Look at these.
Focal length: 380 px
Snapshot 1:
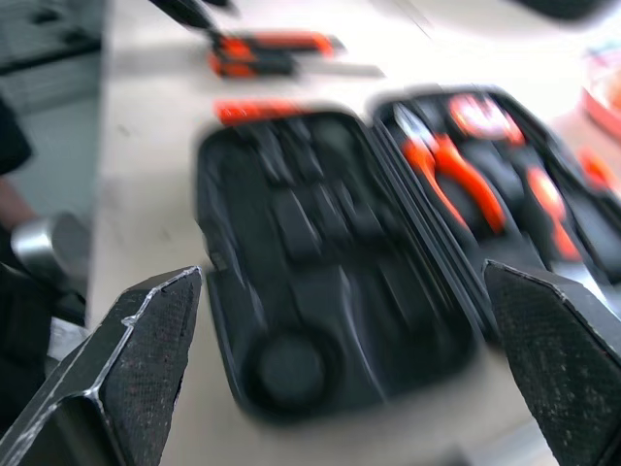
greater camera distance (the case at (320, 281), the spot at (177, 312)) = The case at (320, 281).
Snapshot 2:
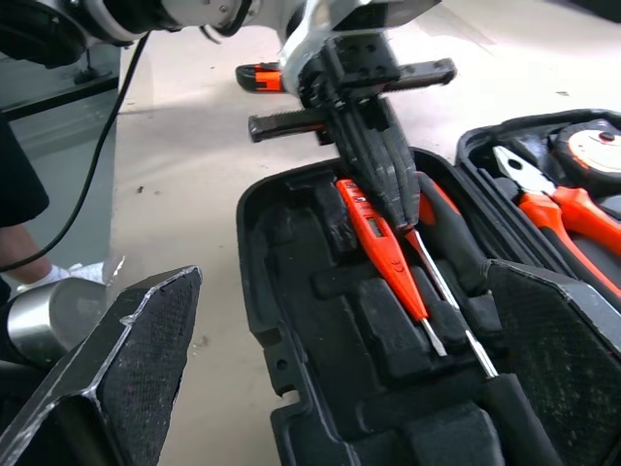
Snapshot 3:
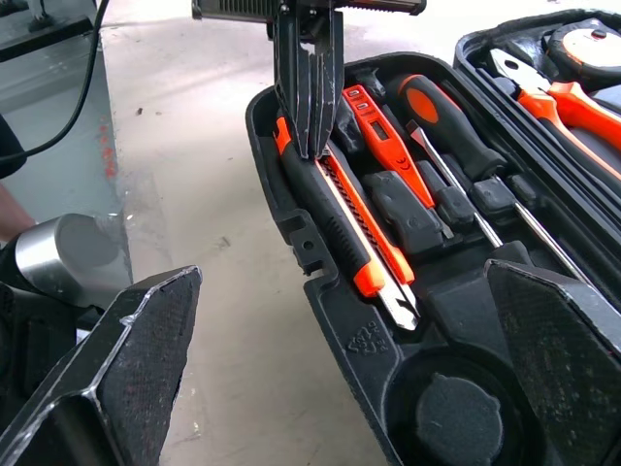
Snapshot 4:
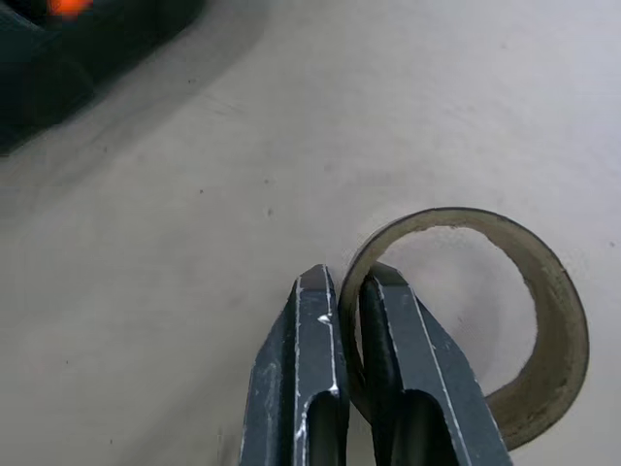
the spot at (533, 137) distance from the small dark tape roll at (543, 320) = 59 millimeters.
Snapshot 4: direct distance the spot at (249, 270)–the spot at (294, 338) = 38 millimeters.
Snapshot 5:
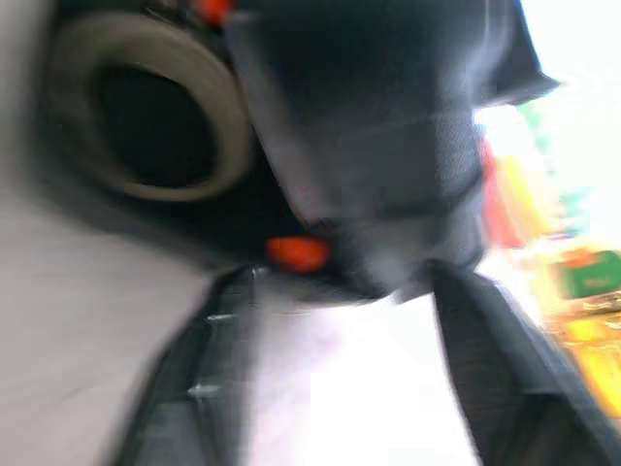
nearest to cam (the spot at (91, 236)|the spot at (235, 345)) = The spot at (235, 345).
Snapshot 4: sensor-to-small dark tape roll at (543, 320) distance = 97 millimeters.
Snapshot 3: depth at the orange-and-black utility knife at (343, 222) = 184 millimeters.
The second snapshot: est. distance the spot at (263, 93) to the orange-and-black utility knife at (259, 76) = 16 millimeters.
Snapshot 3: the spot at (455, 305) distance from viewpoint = 165 millimeters.
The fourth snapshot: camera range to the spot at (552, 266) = 98 millimeters.
